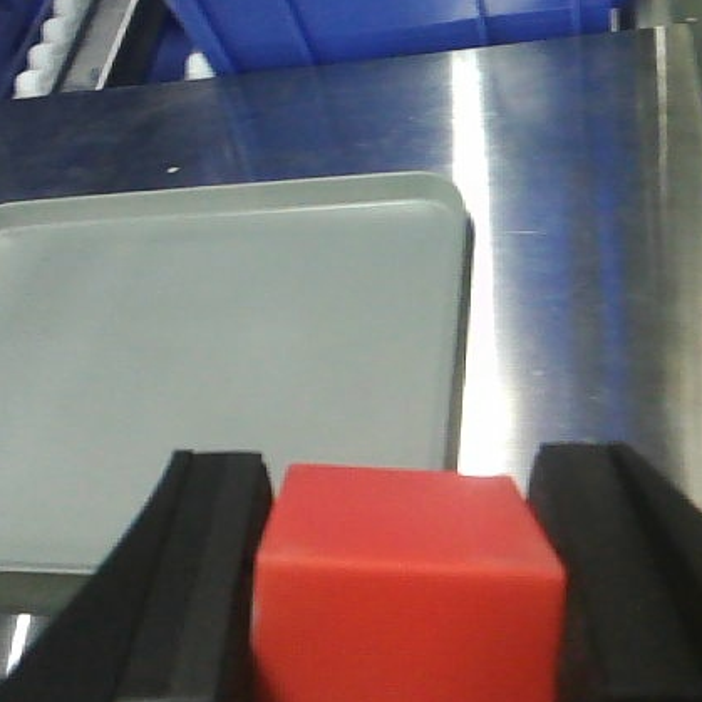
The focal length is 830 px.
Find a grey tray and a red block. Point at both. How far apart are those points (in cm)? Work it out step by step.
Grey tray: pixel (81, 339), depth ≈ 48.8 cm
Red block: pixel (407, 592), depth ≈ 8.7 cm
Offset across the image ≈ 18.9 cm
Depth offset = 48.8 − 8.7 = 40.1 cm
Total distance = √(offset across the image² + depth offset²) = √(18.9² + 40.1²) = 44.3 cm
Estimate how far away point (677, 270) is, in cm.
42.5
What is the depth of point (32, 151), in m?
0.637
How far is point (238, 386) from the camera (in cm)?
42.9
